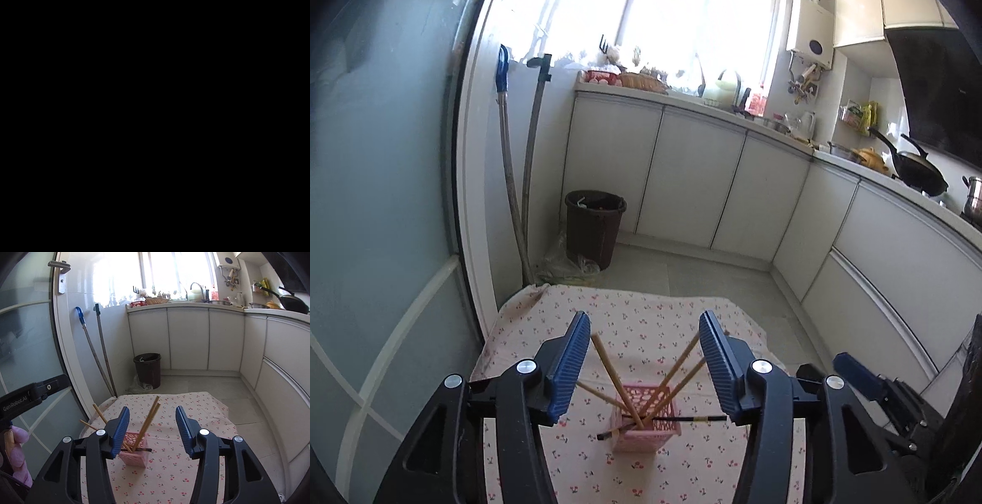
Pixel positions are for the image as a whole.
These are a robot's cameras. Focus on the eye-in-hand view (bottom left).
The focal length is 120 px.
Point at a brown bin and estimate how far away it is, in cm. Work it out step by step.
Location: (148, 369)
Endpoints: (136, 370), (160, 371)
Span in pixels = √((160 − 136)² + (371 − 370)²) = 24 px
Actual span ≈ 22.3 cm
Distance = focal length × actual span / span in pixels = 120 × 22.3 / 24 = 111.5 cm
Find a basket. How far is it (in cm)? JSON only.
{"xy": [133, 459], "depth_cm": 26.7}
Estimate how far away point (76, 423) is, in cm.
42.1
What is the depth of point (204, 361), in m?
1.14
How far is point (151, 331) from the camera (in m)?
1.12
